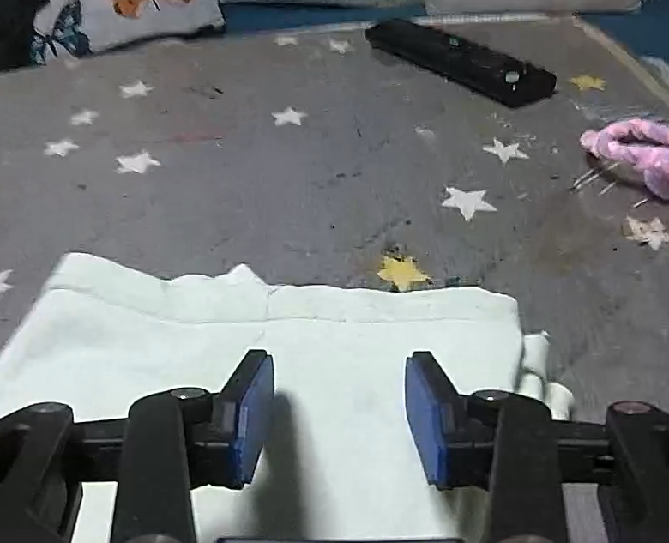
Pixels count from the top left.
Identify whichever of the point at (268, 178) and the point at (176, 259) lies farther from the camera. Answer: the point at (268, 178)
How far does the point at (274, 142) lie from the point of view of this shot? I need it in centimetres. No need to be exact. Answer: 37 cm
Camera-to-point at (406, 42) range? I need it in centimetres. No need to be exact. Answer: 45 cm
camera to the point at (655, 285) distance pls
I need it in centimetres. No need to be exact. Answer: 24 cm
